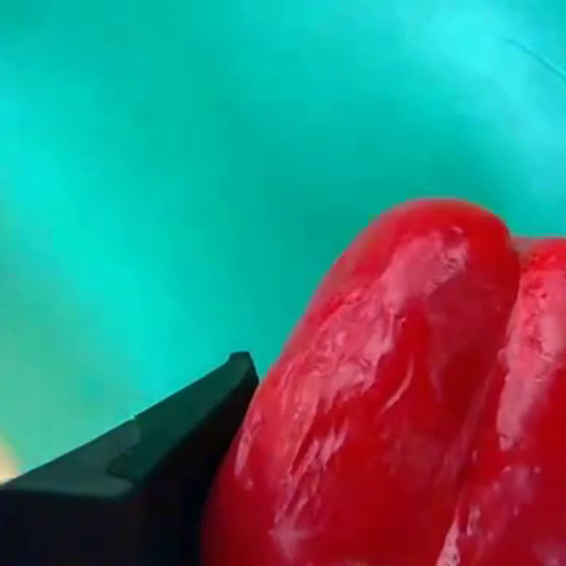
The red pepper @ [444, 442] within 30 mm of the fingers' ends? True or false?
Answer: False
